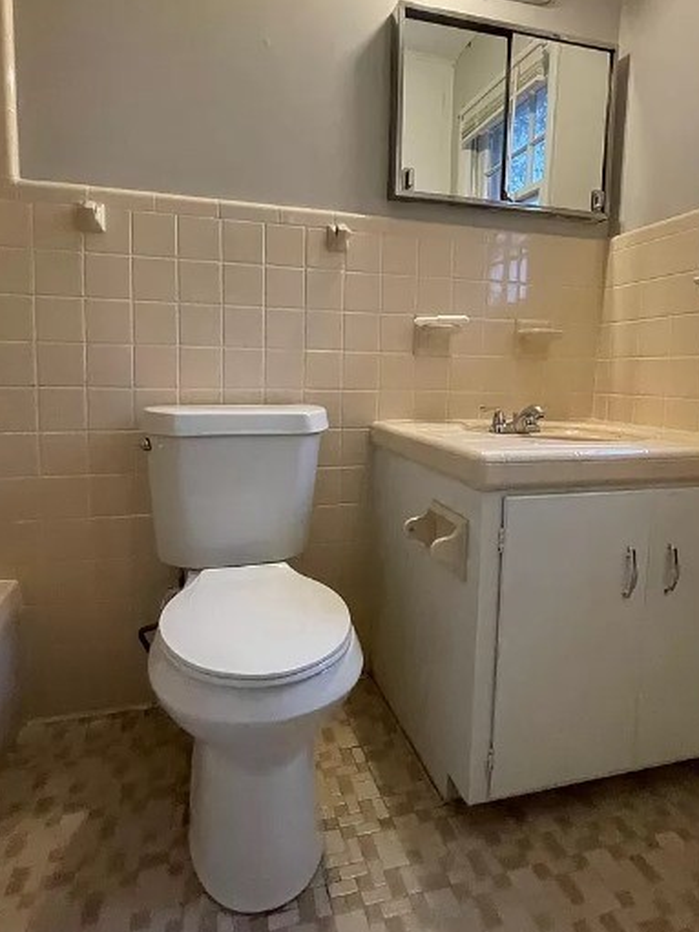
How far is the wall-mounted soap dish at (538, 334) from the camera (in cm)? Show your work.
Edge pixels: (514, 335), (562, 335)
True size ≈ 14.5 cm
Size in pixels = 562 − 514 = 48 px
Focal length ≈ 560 px
Distance = focal length × true size ÷ size in pixels = 560 × 14.5 ÷ 48 = 169.2 cm
